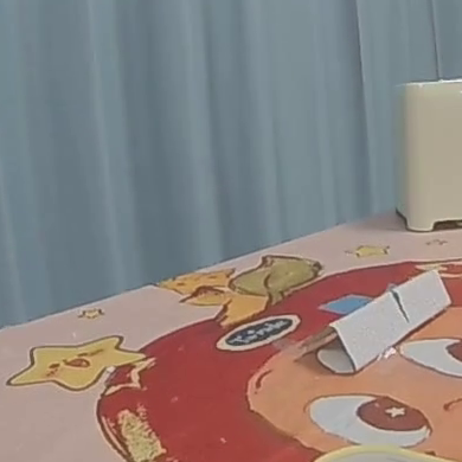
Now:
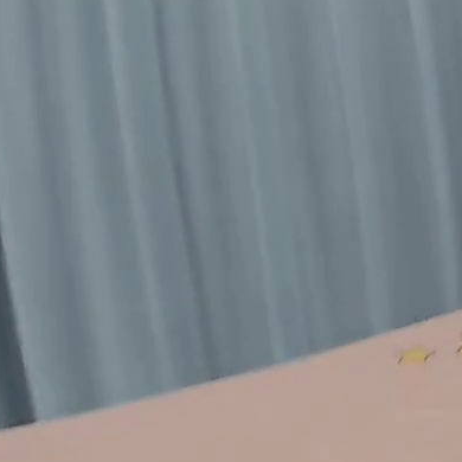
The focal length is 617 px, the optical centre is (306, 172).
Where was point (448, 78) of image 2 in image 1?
[127, 31]
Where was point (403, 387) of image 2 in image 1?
out of view
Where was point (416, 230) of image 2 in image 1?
[76, 210]
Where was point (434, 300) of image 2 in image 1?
[100, 296]
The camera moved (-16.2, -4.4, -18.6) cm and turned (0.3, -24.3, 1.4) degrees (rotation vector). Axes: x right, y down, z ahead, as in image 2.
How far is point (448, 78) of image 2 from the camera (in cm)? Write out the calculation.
Match in image 1: (127, 31)
Lens distortion: too large to triangulate
Depth ≈ 130.7 cm
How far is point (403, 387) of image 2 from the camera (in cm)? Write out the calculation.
Match in image 1: out of view, so can't triangulate
Depth ≈ 49.5 cm
